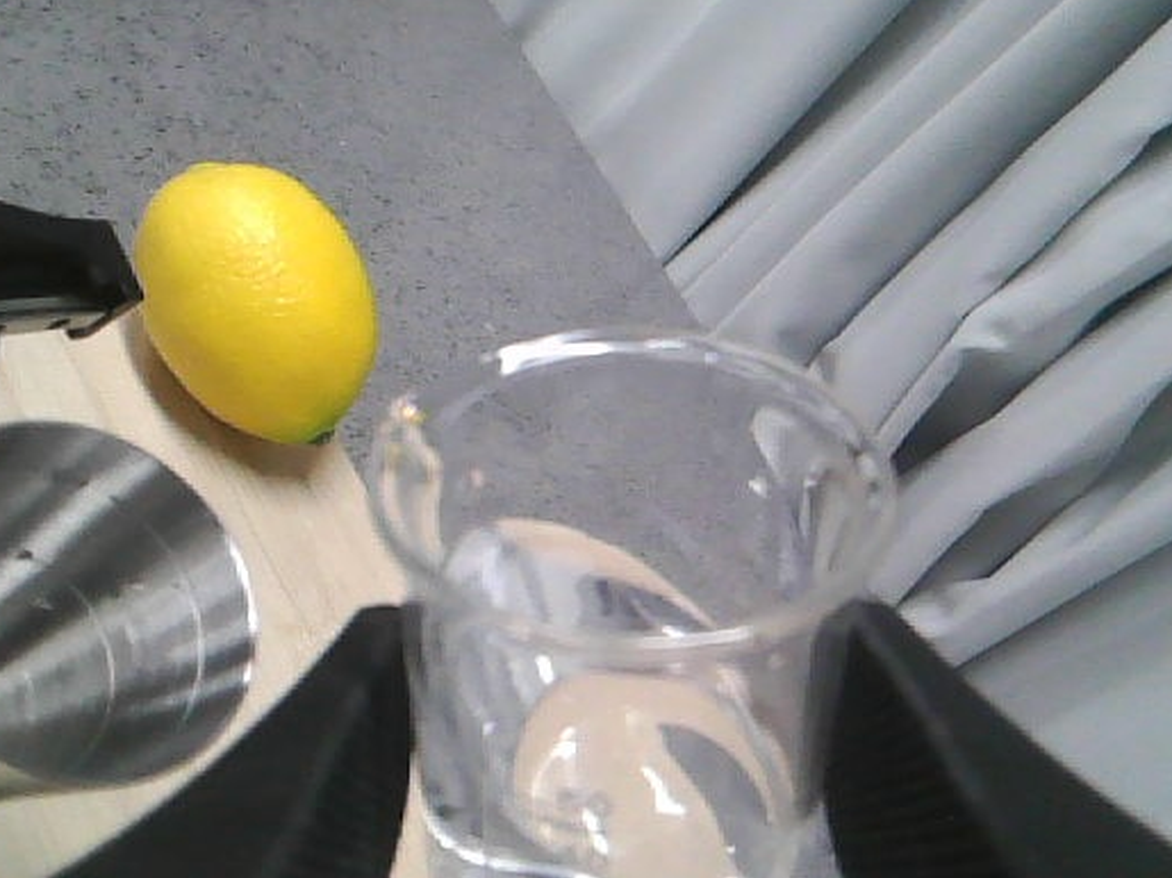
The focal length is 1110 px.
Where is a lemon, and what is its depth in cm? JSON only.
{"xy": [258, 294], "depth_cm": 31.0}
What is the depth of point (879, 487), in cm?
10.4
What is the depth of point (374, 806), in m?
0.094
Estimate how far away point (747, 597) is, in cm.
12.1
